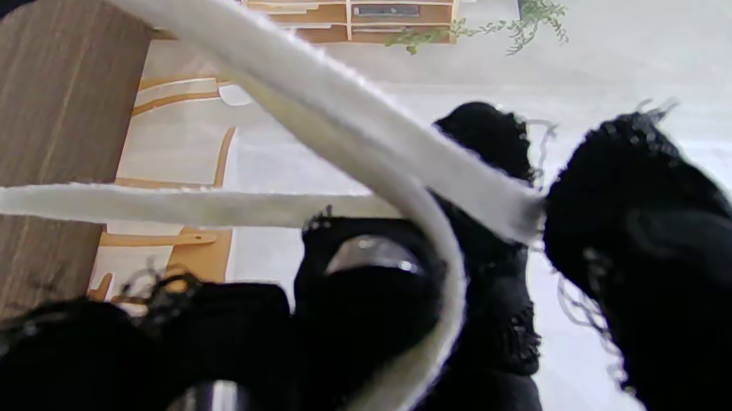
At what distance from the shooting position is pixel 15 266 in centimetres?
32.0

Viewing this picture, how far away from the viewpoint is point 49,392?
0.196 ft

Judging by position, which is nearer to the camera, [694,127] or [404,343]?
[404,343]

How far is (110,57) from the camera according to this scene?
18.08 inches

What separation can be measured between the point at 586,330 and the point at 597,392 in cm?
4.9

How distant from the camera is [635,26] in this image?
2.029ft

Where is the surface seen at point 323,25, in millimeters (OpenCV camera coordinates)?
(-50, -207, 595)

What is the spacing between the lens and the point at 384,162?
0.287 ft

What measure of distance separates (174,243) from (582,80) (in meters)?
0.454

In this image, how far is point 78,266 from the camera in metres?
0.404

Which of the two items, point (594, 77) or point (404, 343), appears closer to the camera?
point (404, 343)

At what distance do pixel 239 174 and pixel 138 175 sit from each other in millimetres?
95

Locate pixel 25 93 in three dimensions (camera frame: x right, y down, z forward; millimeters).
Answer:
(-235, -78, 328)

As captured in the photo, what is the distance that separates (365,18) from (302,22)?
2.86 inches

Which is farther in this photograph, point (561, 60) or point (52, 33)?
point (561, 60)

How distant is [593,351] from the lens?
0.430 meters

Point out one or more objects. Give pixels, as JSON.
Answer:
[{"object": "shoelace", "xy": [257, 48]}]

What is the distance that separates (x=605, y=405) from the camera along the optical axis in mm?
409
